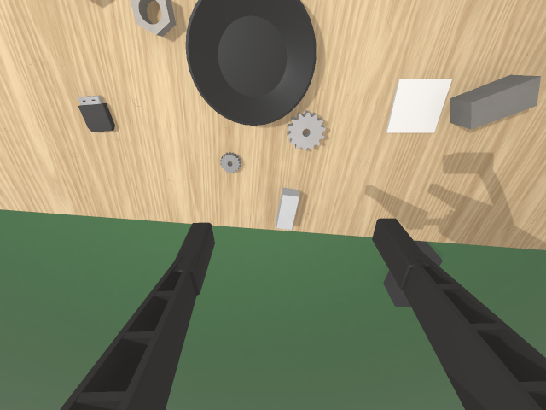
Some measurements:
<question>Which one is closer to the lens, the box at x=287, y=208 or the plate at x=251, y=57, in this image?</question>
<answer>the plate</answer>
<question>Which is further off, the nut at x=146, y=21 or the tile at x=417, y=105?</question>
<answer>the tile</answer>
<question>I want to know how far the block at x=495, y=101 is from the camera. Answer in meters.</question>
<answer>0.294 m</answer>
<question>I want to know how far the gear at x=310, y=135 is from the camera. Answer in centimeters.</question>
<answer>33.9 cm</answer>
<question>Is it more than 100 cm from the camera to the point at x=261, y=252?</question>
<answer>yes</answer>
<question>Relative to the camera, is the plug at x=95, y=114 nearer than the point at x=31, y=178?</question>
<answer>yes</answer>
